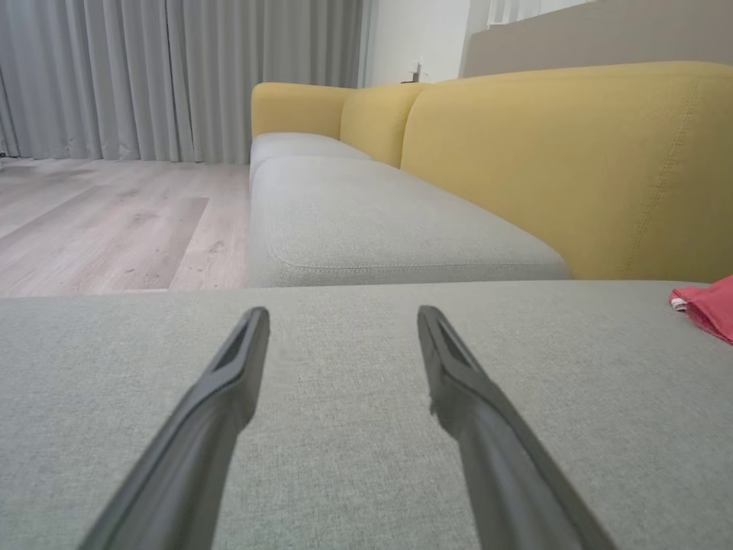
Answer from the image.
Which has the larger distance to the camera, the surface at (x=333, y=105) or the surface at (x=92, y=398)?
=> The surface at (x=333, y=105).
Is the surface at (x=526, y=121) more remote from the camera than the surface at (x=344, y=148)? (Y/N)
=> N.
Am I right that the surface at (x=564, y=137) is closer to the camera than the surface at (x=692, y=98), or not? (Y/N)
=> N.
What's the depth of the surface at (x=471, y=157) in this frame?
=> 1088 mm.
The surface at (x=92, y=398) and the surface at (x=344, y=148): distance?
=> 1886 mm.
